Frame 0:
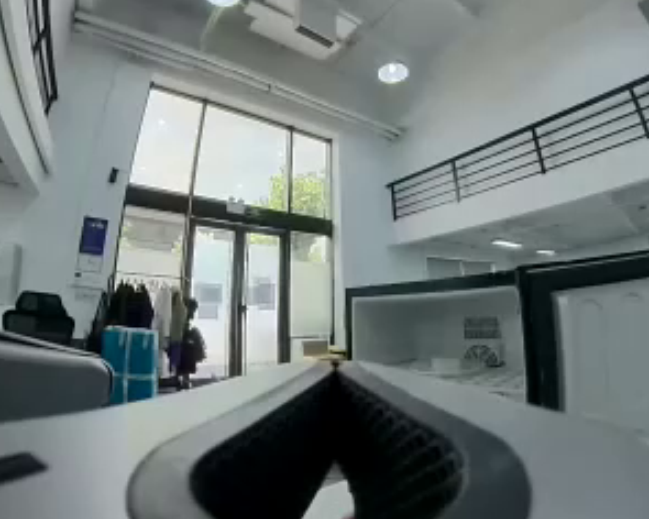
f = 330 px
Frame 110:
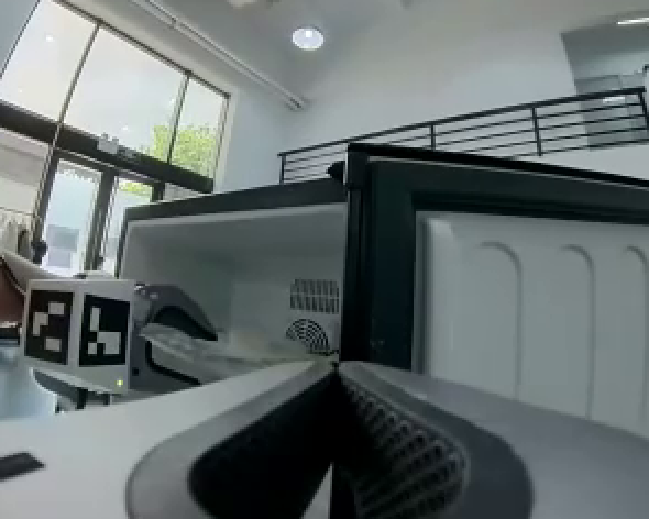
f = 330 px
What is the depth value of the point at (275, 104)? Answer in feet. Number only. 17.3
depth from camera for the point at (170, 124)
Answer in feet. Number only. 13.8
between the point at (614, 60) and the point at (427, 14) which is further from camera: point at (427, 14)
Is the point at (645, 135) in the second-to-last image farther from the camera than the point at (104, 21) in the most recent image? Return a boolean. False
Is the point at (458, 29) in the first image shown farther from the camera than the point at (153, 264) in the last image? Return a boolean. True
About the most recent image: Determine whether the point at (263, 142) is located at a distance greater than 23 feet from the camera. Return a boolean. False
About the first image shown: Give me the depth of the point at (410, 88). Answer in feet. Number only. 17.4
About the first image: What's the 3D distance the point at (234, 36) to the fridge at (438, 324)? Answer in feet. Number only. 16.6
